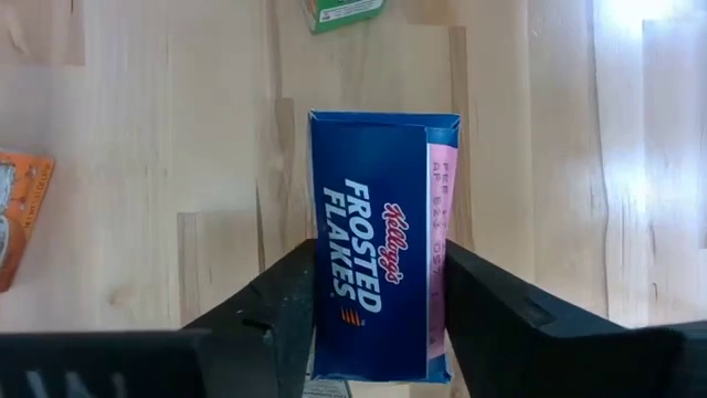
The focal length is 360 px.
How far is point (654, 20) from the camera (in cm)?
24.8
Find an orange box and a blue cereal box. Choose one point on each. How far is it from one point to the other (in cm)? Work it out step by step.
Orange box: at (25, 169), depth ≈ 17.2 cm
Blue cereal box: at (383, 154), depth ≈ 8.7 cm
Gap in the image plane ≈ 16.6 cm
Depth gap = 17.2 - 8.7 = 8.5 cm
Distance = √(gap in the image plane² + depth gap²) = √(16.6² + 8.5²) = 18.6 cm
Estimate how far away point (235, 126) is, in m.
0.20
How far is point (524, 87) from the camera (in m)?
0.23
